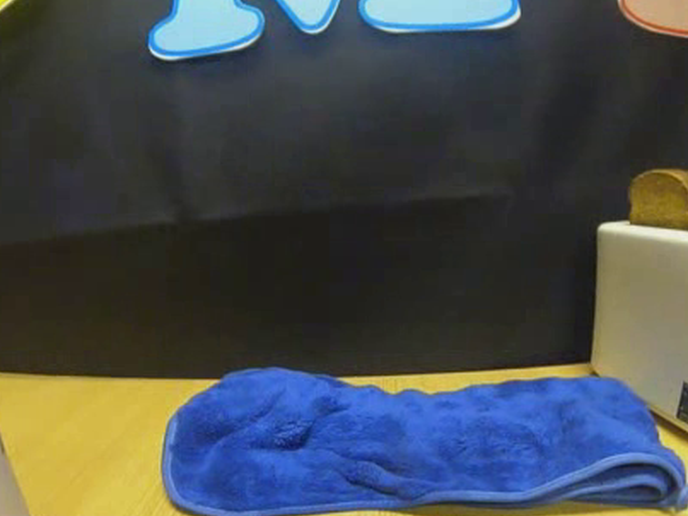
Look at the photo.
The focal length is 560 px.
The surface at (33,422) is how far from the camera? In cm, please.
42.2 cm
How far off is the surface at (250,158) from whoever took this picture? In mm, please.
519 mm
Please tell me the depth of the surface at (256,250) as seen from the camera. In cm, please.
53.1 cm
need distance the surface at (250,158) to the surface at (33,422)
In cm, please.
35.5 cm
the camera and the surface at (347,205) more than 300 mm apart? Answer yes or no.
yes
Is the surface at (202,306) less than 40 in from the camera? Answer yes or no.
yes
